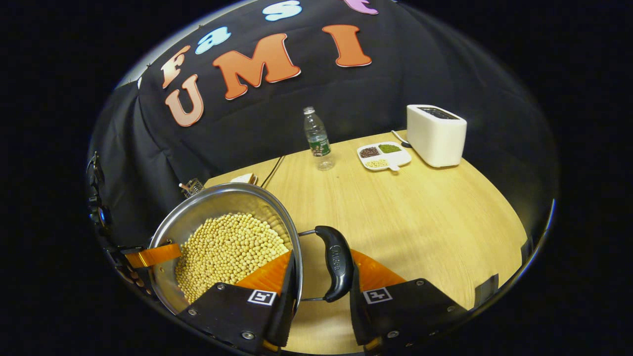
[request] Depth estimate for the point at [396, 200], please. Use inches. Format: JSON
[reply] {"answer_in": 12.6}
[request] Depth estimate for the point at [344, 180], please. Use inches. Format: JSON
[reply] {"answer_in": 16.9}
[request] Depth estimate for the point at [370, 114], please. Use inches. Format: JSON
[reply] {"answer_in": 23.3}
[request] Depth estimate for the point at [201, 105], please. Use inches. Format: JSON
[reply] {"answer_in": 18.8}
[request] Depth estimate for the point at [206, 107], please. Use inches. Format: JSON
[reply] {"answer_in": 19.3}
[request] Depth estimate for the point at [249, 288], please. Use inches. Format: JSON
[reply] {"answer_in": 2.8}
